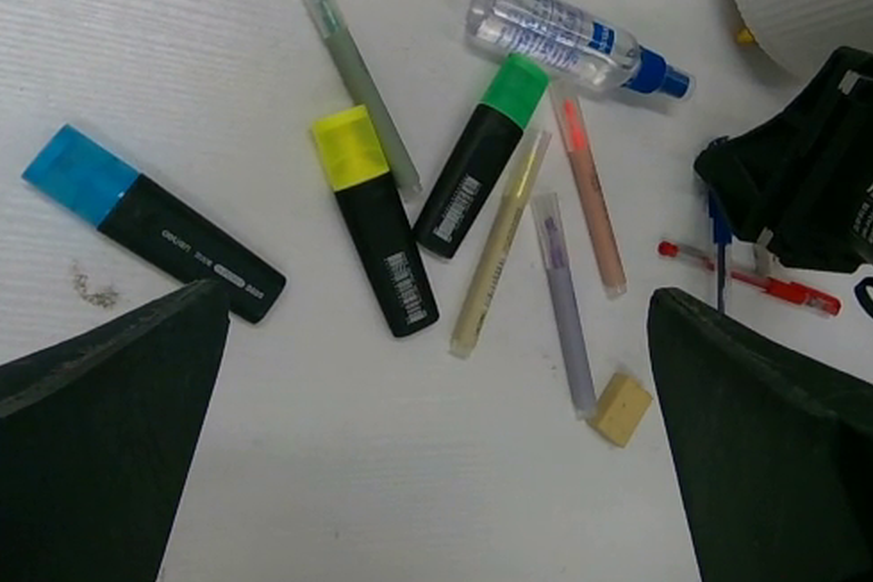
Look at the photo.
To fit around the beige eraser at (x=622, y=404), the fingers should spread 25 millimeters.
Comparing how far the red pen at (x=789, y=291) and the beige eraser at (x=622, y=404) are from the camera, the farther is the red pen.
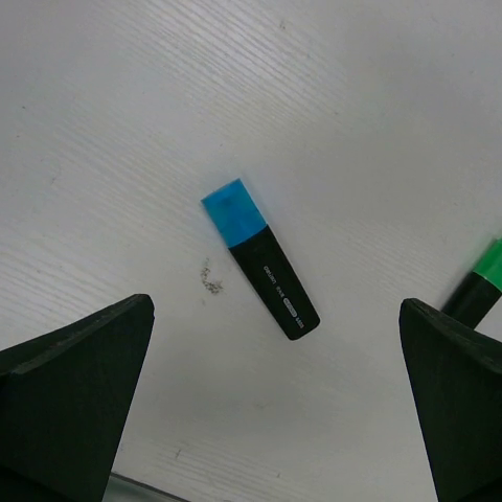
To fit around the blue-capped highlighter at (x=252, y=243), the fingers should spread 26 millimeters.
